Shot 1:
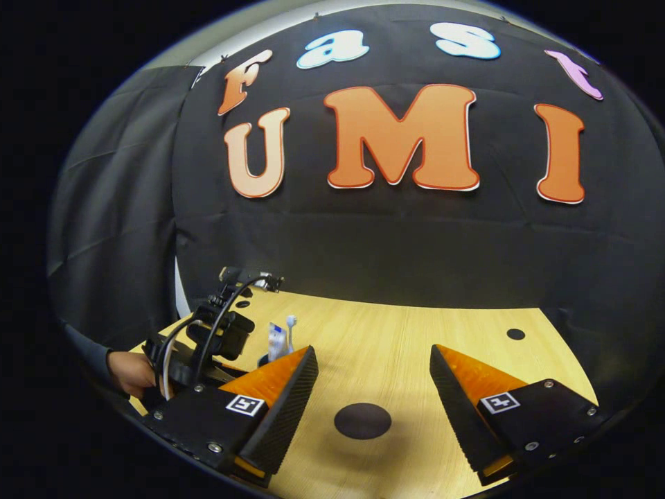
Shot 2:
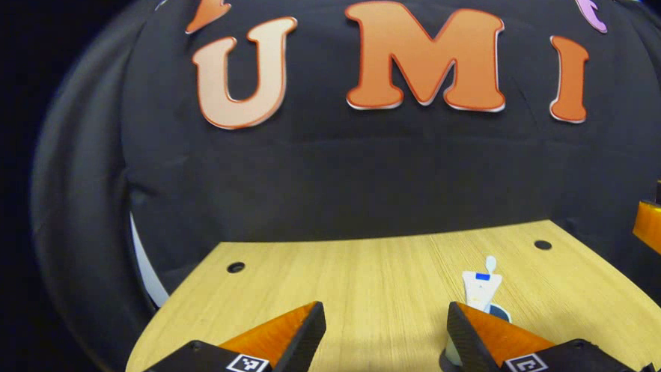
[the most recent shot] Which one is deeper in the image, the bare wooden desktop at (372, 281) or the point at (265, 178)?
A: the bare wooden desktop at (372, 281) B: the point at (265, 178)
B

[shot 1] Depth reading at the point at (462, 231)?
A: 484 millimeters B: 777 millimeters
A

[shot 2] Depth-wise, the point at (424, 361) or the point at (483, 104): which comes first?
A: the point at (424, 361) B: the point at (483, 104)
A

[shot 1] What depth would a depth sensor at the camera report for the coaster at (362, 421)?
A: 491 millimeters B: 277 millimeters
B

